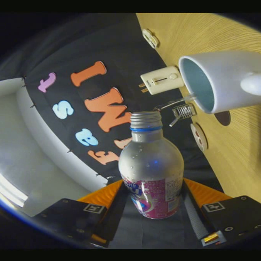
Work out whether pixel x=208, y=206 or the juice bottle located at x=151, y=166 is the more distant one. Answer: The juice bottle located at x=151, y=166.
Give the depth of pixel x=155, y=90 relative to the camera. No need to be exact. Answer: 22 inches.
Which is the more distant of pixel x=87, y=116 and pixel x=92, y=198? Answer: Pixel x=87, y=116.
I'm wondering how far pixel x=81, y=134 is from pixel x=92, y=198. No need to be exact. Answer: 50 inches.
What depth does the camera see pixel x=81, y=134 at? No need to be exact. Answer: 50 inches.
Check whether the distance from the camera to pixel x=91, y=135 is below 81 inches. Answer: Yes.
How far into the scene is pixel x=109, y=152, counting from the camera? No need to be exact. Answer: 56 inches.
